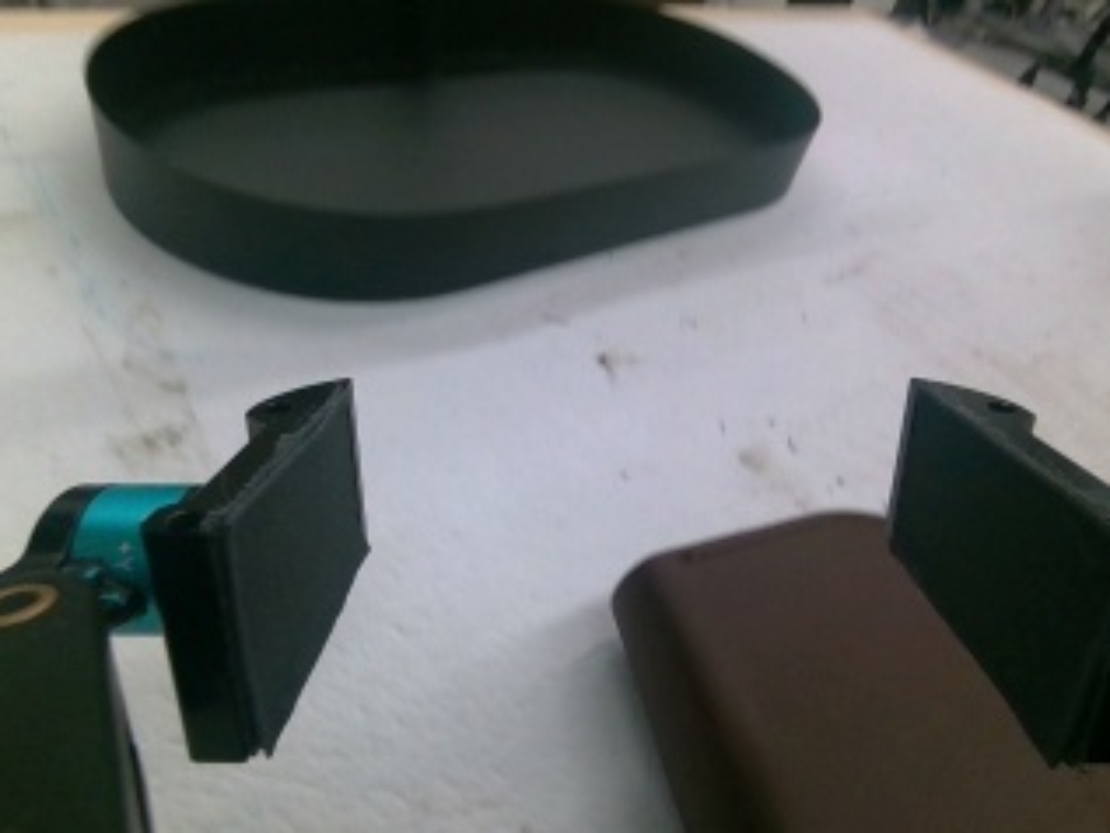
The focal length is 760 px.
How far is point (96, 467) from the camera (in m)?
0.16
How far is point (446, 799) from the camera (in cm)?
13.2
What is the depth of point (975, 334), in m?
0.29
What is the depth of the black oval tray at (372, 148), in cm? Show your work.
Actual span ≈ 24.6 cm
Edge pixels: (103, 148), (803, 148)
Apparent span = 803 − 103 = 700 px
Distance = focal length × actual span ÷ apparent span = 760 × 24.6 ÷ 700 = 26.7 cm
